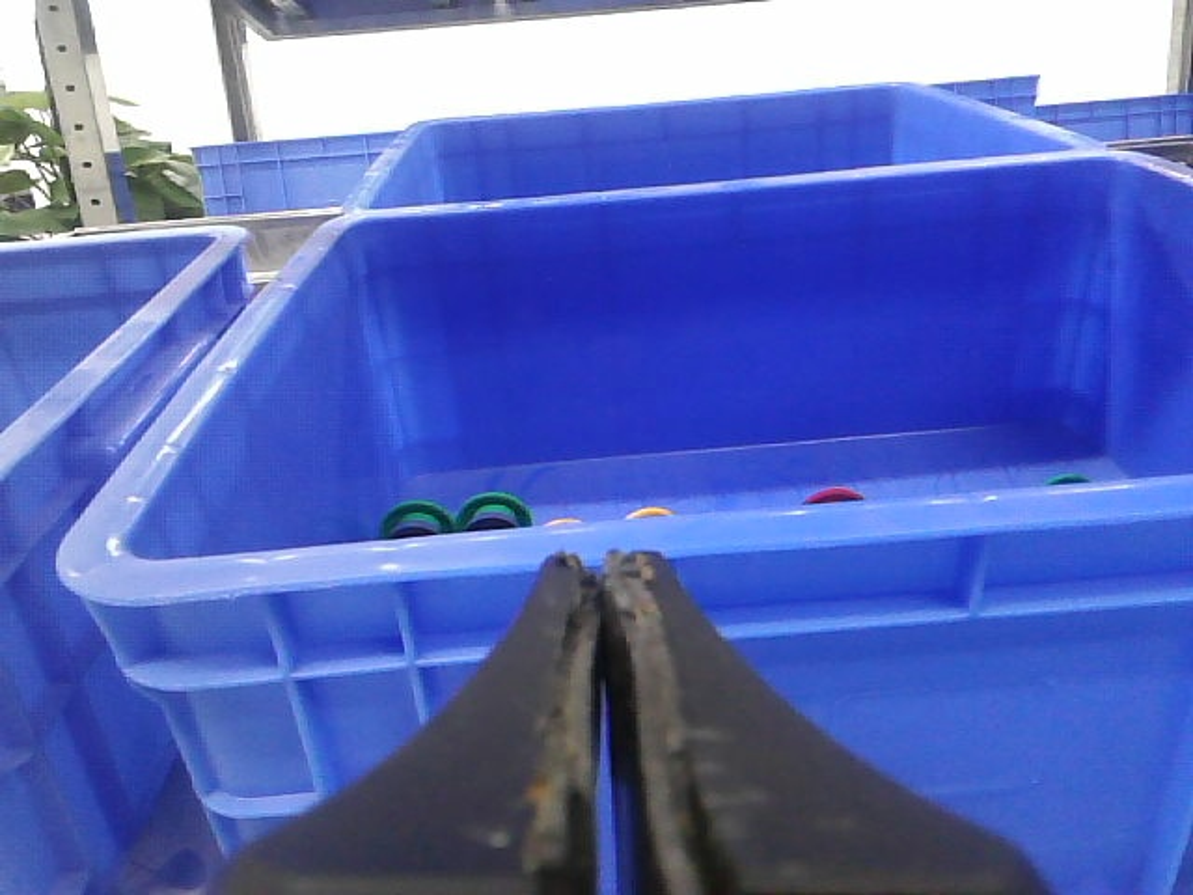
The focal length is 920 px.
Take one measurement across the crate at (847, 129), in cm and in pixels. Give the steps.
Physical span ≈ 42.4 cm
Edges: (372, 168), (1017, 116)
Apparent span = √((1017 - 372)² + (168 - 116)²) = 647 px
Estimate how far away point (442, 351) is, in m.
0.507
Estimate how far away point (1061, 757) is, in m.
0.250
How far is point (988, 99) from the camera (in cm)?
136.6
